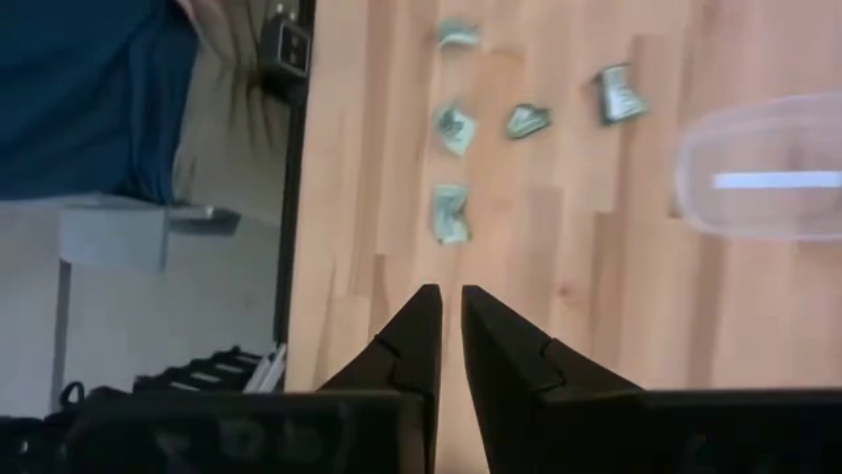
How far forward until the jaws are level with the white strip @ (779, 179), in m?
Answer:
0.237 m.
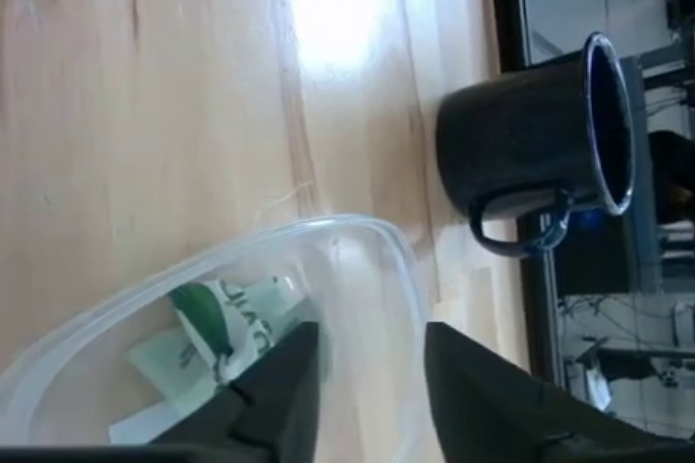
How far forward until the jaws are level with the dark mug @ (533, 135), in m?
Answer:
0.175 m.
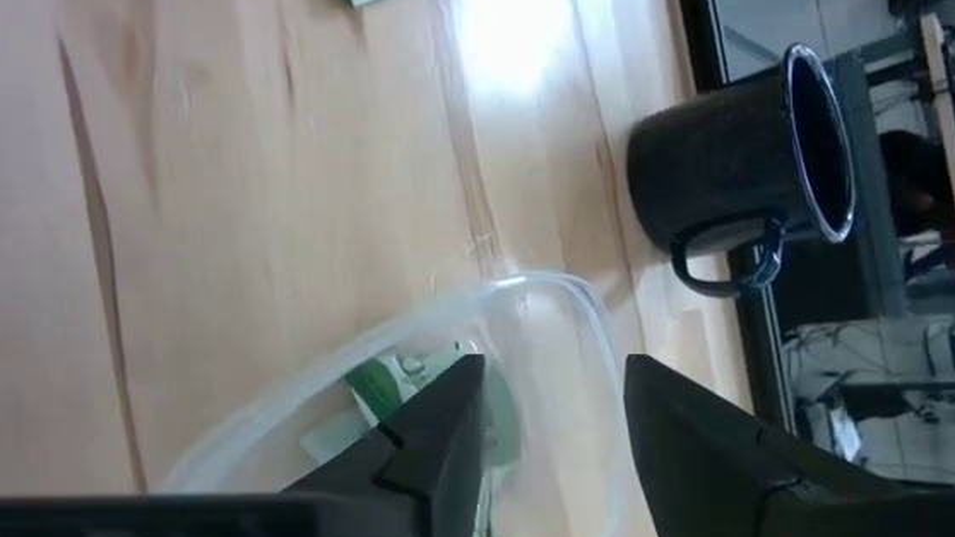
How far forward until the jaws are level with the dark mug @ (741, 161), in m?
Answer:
0.173 m.
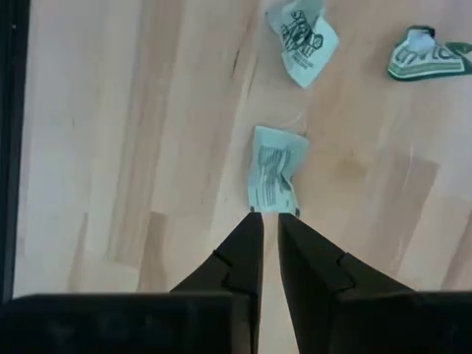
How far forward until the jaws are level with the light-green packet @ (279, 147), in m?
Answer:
0.102 m.
